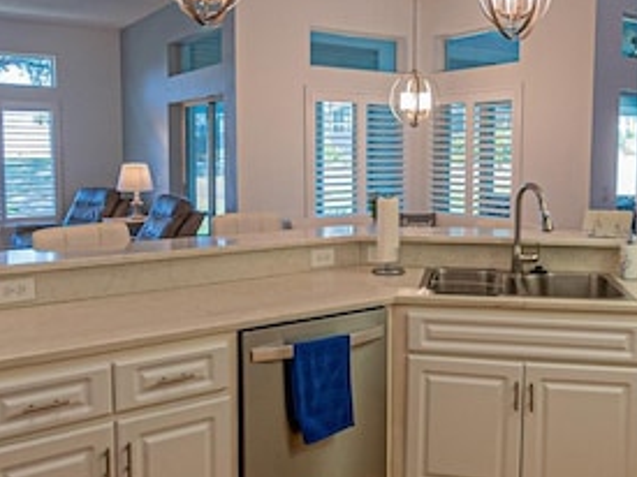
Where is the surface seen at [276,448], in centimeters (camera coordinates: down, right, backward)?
(73, -14, -243)

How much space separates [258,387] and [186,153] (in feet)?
18.9

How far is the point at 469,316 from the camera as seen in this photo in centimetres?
262

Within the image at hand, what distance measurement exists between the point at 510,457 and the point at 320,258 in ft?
4.04

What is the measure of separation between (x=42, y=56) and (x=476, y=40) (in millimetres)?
5361

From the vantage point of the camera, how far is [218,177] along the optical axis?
7.07 m

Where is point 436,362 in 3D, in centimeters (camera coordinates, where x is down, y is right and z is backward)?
(48, 48, -267)

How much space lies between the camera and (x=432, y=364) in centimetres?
268

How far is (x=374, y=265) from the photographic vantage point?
3306 mm

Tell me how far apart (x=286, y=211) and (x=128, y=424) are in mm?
4352

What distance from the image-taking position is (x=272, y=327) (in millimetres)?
2373

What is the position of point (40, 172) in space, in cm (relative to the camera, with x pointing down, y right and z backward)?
(-86, -346, -868)

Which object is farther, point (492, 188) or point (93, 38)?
point (93, 38)

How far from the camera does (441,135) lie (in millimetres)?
6920

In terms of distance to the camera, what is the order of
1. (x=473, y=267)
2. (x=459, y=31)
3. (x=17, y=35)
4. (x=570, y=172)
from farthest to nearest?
1. (x=17, y=35)
2. (x=459, y=31)
3. (x=570, y=172)
4. (x=473, y=267)

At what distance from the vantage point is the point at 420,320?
8.77ft

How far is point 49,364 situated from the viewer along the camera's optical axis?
6.59 ft

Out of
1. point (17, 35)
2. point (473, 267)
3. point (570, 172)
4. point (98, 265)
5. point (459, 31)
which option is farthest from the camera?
point (17, 35)

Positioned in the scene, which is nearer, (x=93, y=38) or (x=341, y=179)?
(x=341, y=179)

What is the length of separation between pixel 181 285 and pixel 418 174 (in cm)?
467

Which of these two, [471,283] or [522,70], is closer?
[471,283]

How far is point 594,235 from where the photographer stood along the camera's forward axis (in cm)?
311

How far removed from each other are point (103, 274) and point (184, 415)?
75cm
